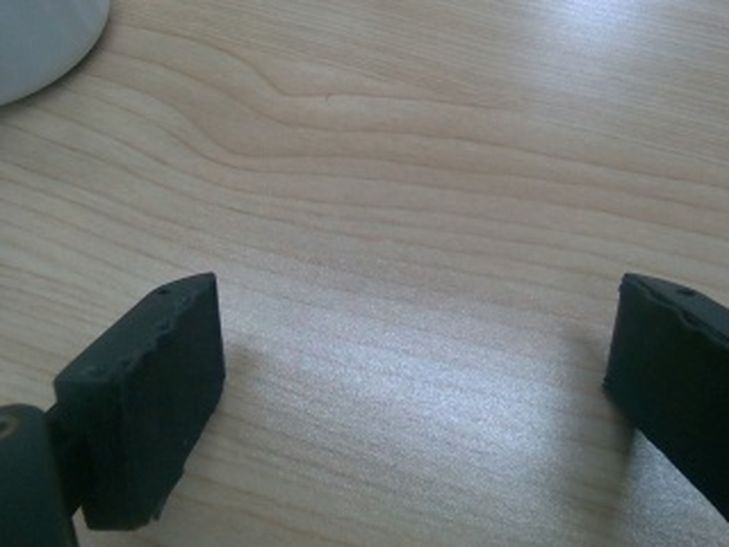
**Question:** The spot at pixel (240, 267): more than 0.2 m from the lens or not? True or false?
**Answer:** false

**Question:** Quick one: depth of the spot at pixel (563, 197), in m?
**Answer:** 0.126 m

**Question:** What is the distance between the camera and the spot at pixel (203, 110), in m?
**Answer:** 0.142 m

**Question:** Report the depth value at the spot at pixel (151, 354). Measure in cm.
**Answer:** 6.6 cm

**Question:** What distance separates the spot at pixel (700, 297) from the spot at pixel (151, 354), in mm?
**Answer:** 82 mm

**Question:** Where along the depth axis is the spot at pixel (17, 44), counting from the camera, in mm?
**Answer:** 130 mm

